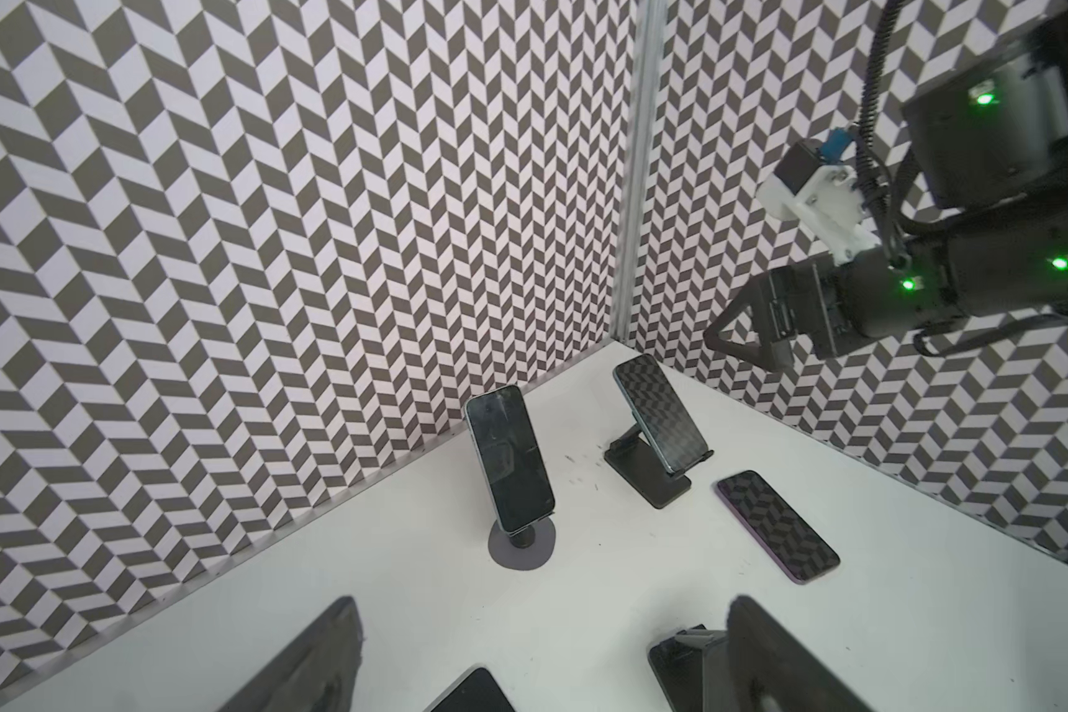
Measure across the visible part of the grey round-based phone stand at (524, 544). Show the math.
Actual span ~ 8.2 cm
Edges: (488, 547), (555, 542)
Span in pixels = sqrt((555 - 488)**2 + (547 - 542)**2) = 67 px
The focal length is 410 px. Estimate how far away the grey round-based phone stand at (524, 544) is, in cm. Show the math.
Depth = focal length * actual span / span in pixels = 410 * 8.2 / 67 = 50.2 cm
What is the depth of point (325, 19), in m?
0.382
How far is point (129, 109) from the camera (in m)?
0.324
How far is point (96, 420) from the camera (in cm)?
38.9
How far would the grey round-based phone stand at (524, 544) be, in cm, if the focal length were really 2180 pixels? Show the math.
Depth = focal length * actual span / span in pixels = 2180 * 8.2 / 67 = 266.8 cm
